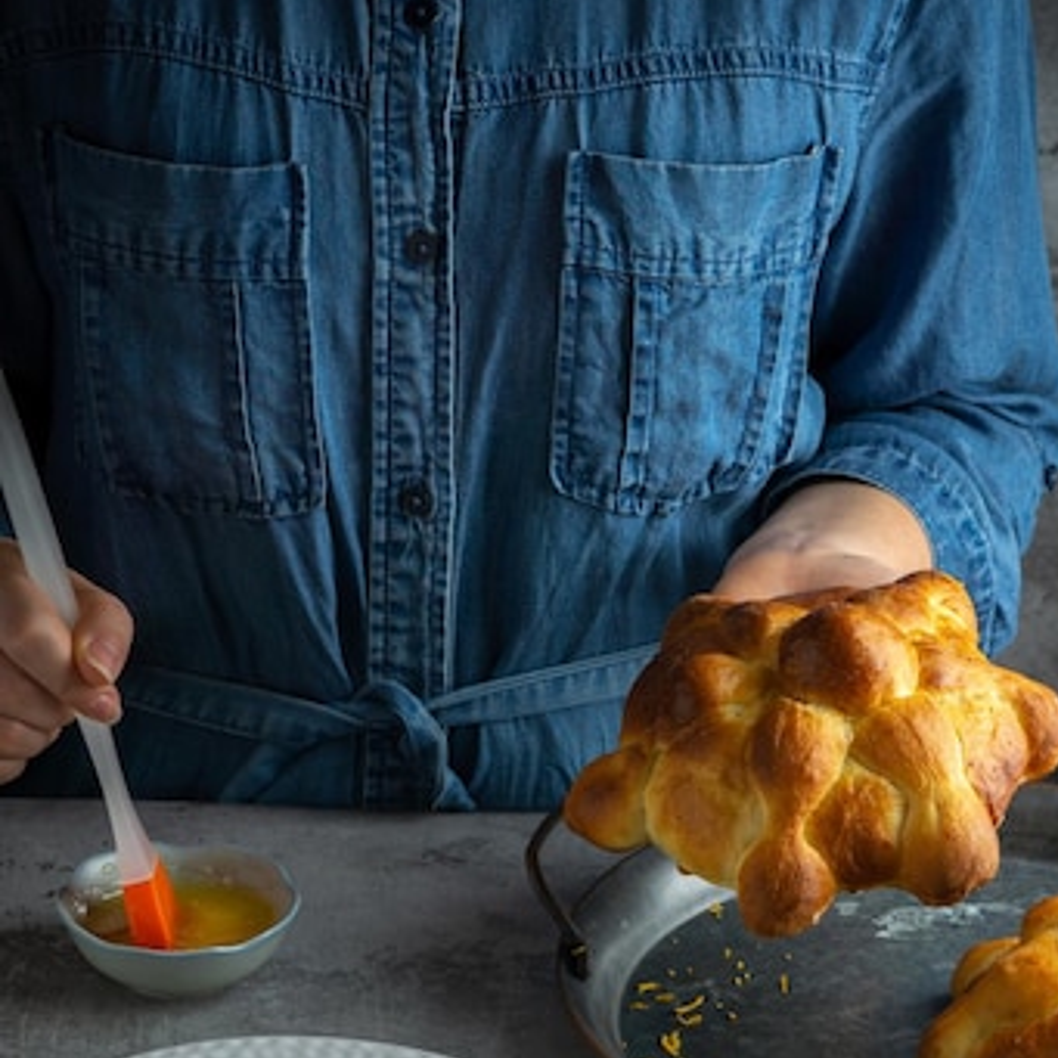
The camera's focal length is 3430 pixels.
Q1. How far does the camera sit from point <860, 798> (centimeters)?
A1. 126.3 centimeters.

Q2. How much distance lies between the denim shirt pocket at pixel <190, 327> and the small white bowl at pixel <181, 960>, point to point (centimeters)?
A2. 30.9 centimeters.

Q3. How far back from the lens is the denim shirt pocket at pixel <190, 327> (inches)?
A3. 58.4 inches.

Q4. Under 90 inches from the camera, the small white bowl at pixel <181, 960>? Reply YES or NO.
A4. YES.

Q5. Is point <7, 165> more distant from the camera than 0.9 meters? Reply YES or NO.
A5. YES.

